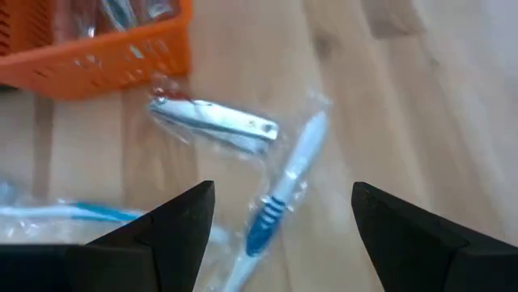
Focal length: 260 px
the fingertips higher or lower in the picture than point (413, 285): Higher.
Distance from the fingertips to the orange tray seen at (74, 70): 12.3 centimetres.
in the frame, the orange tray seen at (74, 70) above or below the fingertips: Above.
